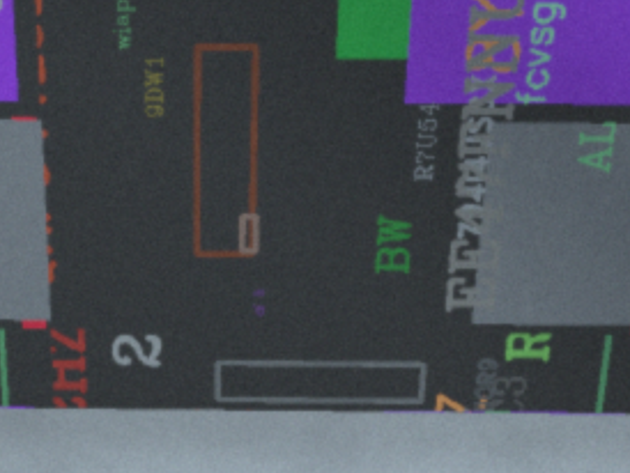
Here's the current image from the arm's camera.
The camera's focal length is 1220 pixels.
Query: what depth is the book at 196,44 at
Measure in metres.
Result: 0.261 metres
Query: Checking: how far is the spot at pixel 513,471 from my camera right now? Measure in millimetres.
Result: 334 millimetres
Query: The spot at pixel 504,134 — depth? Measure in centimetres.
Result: 27.5 centimetres
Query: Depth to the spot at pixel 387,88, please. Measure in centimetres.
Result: 26.9 centimetres
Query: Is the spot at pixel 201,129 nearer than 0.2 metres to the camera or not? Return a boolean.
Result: False
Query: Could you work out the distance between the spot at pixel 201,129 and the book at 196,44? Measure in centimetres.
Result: 1.9 centimetres
